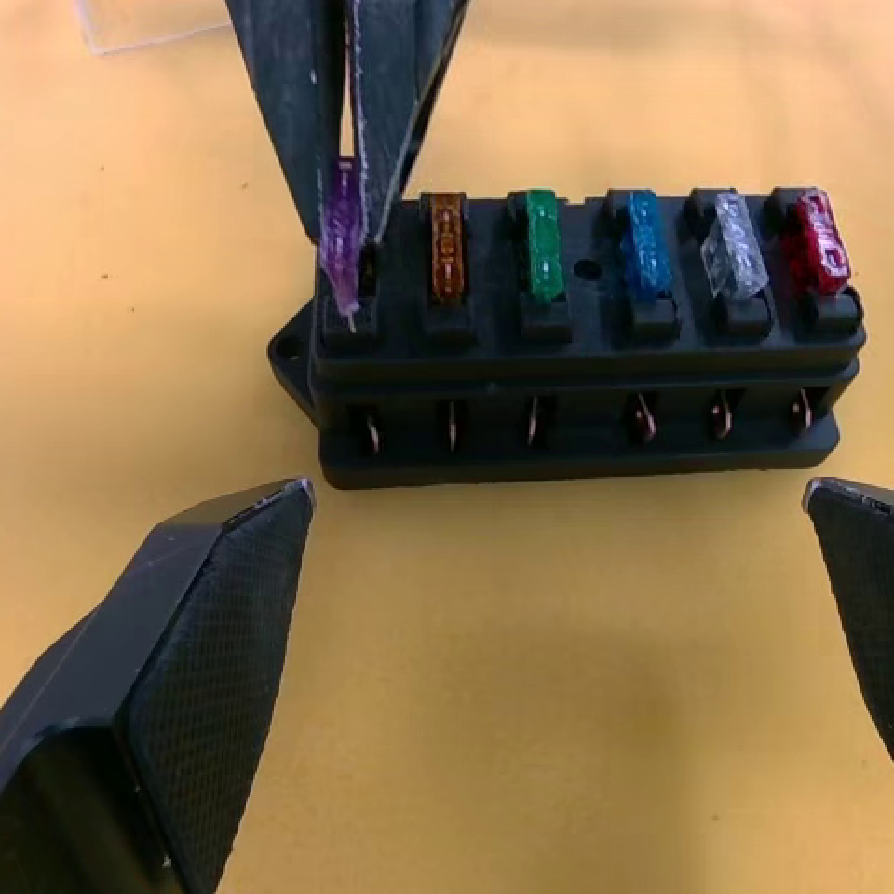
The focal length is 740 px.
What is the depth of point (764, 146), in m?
0.182
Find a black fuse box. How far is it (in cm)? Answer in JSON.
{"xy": [574, 354], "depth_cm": 11.5}
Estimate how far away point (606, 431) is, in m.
0.129
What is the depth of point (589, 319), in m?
0.118
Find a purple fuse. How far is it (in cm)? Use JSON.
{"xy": [343, 241], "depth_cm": 10.0}
